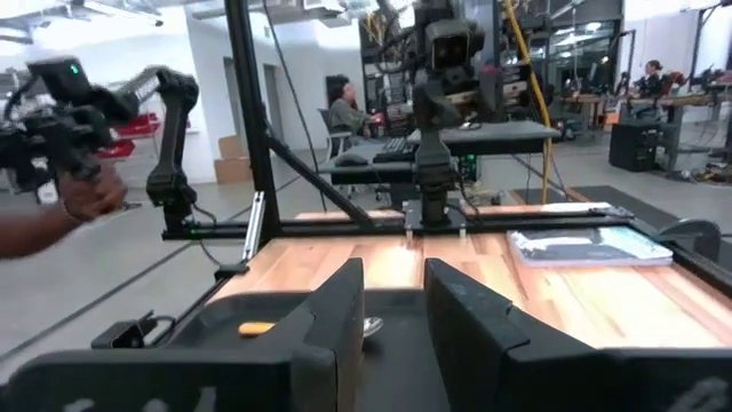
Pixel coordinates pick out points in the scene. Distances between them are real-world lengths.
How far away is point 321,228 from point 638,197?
390.9 cm

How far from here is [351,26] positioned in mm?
5207

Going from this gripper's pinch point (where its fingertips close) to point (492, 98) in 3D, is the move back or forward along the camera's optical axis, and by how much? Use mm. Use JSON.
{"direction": "forward", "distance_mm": 294}

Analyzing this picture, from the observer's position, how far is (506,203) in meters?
3.692

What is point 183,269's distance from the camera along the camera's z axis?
3069 millimetres

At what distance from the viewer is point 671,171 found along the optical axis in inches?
159.94

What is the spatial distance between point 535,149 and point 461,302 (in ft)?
4.081

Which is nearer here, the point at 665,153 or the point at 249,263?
the point at 249,263

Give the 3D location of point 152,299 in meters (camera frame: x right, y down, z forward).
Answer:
(-1.492, 0.641, 2.605)

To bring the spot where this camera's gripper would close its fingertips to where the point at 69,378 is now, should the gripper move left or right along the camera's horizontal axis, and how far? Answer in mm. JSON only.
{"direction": "left", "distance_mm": 38}

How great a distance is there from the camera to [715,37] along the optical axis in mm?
4209

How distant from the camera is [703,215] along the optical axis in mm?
3005

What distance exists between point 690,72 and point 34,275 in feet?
23.680

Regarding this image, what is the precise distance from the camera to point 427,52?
457 mm

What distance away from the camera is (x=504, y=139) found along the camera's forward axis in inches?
46.68

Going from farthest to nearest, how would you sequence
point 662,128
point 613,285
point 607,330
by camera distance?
1. point 662,128
2. point 613,285
3. point 607,330

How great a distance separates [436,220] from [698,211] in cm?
358.3

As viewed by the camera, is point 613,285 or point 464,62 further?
point 613,285

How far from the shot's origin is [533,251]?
0.631 m

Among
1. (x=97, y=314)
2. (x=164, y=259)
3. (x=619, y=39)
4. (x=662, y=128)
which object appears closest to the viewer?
(x=97, y=314)

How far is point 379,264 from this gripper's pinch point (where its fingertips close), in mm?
546

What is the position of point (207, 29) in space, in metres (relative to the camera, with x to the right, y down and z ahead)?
(-2.199, -2.529, 5.187)

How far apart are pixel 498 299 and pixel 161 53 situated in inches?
234.70

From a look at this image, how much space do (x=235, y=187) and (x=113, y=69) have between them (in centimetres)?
228.6

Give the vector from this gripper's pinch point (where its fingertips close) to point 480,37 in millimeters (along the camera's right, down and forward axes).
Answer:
(128, -221, 326)

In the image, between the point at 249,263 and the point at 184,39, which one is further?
the point at 184,39

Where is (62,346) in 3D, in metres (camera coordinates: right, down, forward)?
(-1.756, 0.802, 2.140)
